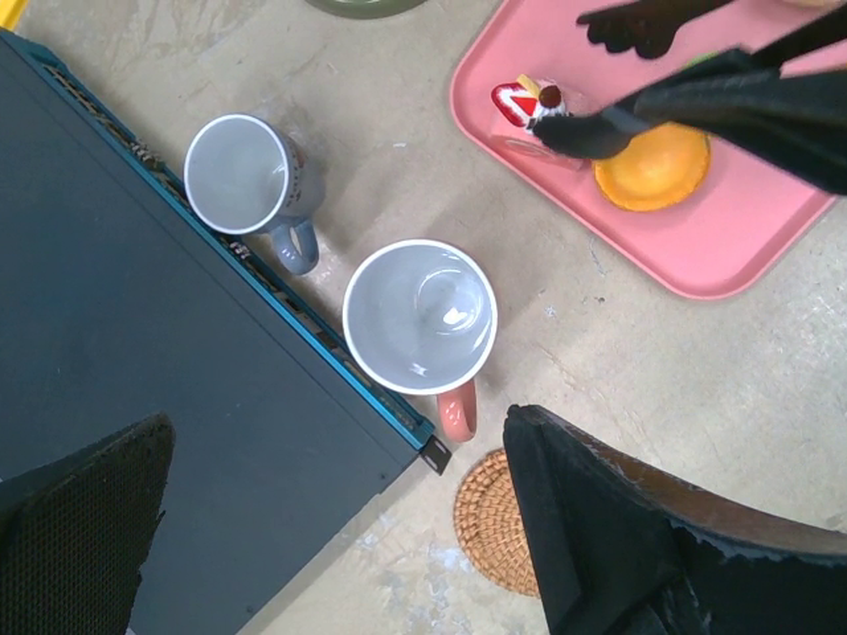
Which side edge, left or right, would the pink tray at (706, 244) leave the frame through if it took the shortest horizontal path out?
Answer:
right
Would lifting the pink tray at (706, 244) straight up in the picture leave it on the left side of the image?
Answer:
no
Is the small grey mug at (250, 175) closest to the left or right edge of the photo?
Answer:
left
